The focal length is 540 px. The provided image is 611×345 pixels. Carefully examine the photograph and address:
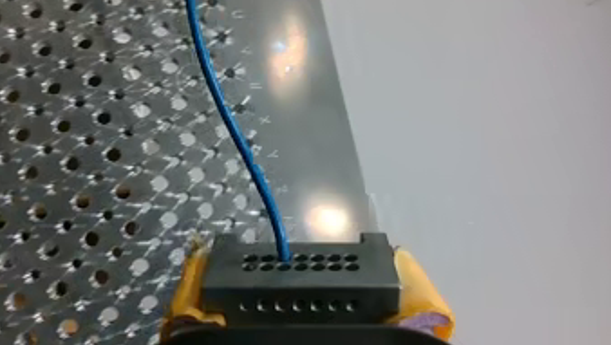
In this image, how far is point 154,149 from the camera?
0.945 feet

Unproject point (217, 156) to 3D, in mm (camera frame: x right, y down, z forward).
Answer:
(-48, -9, 295)

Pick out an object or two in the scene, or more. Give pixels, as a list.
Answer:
- blue cable (223, 116)
- black connector (300, 279)

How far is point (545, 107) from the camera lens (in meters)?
0.366

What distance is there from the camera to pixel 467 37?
35.3 centimetres

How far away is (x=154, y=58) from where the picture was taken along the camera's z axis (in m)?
0.290

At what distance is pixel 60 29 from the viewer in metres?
0.284

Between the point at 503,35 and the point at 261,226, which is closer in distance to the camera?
the point at 261,226

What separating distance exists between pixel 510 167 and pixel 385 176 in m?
0.087

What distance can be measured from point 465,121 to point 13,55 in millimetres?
260

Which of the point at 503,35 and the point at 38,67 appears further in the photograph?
the point at 503,35

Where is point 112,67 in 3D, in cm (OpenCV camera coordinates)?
(-10.0, -5.5, 28.4)

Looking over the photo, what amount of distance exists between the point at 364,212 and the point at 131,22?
0.164 m

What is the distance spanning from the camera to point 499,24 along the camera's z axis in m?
0.359

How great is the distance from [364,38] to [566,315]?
227 mm

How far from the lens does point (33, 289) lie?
26.5 cm

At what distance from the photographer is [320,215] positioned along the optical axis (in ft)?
1.007
